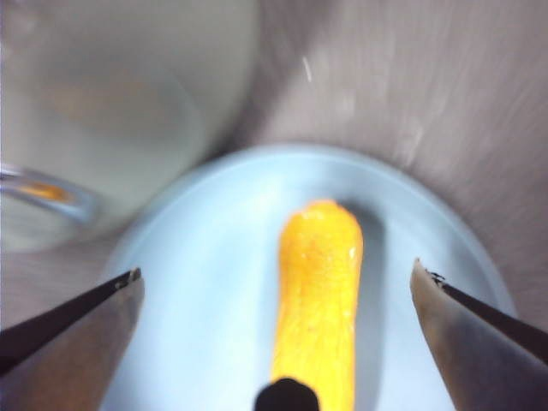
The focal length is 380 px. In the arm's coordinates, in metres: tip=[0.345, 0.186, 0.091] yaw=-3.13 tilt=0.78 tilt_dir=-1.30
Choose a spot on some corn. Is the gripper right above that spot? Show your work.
Corn: at (318, 291)
Going straight down, the gripper lands at: (300, 293)
Error right in the image ≈ 0.008 m
Error up in the image ≈ 0.001 m
Image right, in the arm's axes = (cos(yaw), sin(yaw)) = (cos(-3.13), sin(-3.13)) = (-1.000, -0.012)
Image up, in the arm's axes = (-sin(yaw), cos(yaw)) = (0.012, -1.000)
Move = error right · image right + error up · image up = 0.008 · (-1.000, -0.012) + 0.001 · (0.012, -1.000) = (-0.008, -0.001) m
Goal = tip + move = (0.345, 0.186) + (-0.008, -0.001) = (0.337, 0.185) m
Distance to move = √((-0.008)² + (-0.001)²) = 0.008 m
Lined up (within 0.02 m)? 0.008 < 0.02, so yes
